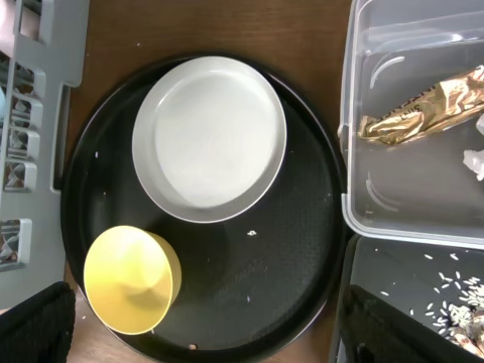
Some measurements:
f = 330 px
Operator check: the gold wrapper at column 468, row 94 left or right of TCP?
Should be right.
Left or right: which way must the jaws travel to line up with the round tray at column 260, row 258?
For the round tray at column 260, row 258, it's right.
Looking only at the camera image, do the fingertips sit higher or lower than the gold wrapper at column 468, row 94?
In the camera image, the fingertips appear lower than the gold wrapper at column 468, row 94.
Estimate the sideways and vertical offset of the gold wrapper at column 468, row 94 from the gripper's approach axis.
Move the gripper 22.0 centimetres to the right and 2.5 centimetres up.
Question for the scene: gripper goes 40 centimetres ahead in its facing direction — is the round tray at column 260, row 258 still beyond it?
No
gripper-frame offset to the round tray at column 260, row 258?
In the gripper's frame, the offset from the fingertips to the round tray at column 260, row 258 is 5.9 centimetres to the right, 15.4 centimetres down and 21.8 centimetres forward.
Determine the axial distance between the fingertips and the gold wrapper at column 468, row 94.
Something like 20.7 centimetres.
